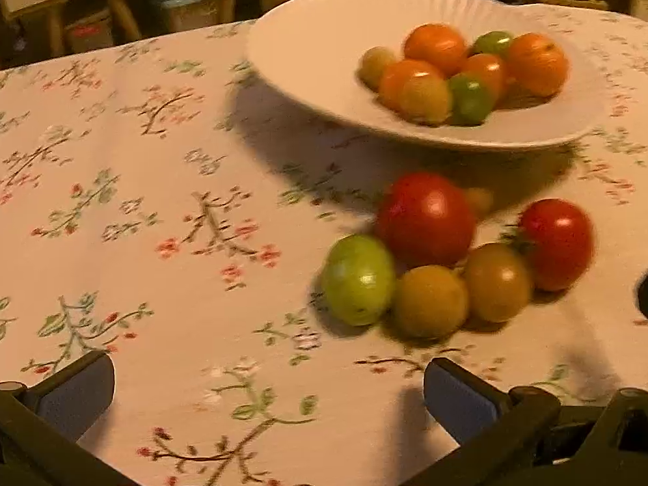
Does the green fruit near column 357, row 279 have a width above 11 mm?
Yes.

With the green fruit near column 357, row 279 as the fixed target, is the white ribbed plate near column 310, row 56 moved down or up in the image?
Down.

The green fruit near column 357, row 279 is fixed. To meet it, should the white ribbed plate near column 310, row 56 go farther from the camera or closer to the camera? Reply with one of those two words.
Closer.

